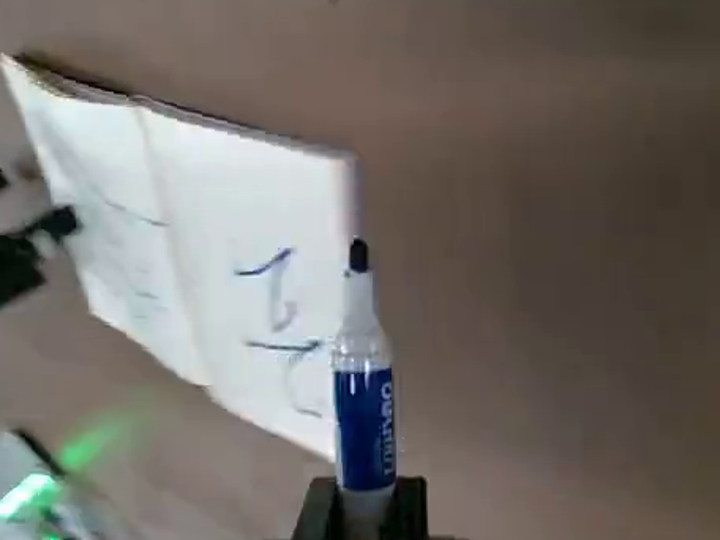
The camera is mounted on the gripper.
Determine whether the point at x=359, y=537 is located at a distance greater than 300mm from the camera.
No.
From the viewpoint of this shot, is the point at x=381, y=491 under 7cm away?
No.
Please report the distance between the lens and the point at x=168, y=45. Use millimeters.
311
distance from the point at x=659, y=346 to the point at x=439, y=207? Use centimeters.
10.0
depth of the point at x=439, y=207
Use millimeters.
251
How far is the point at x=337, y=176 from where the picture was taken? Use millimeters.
271
